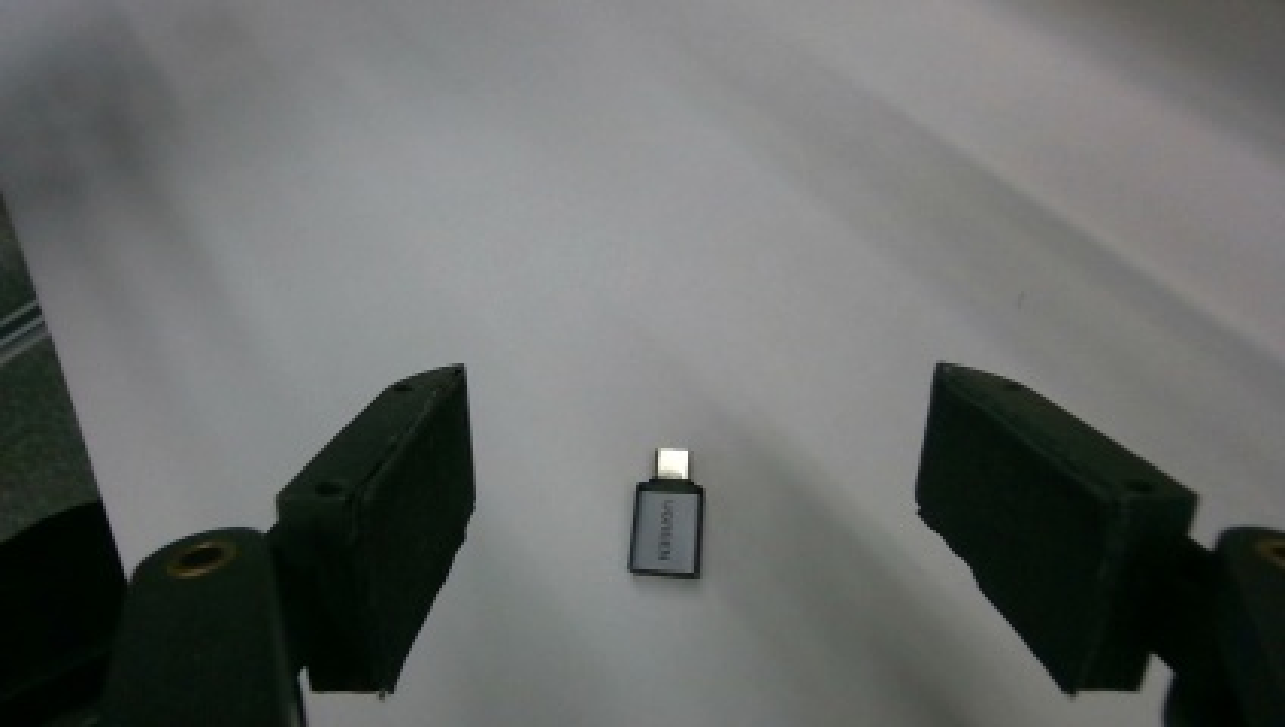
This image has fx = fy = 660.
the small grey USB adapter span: 0.026 metres
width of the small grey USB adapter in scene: 0.014 metres
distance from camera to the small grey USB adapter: 0.139 metres
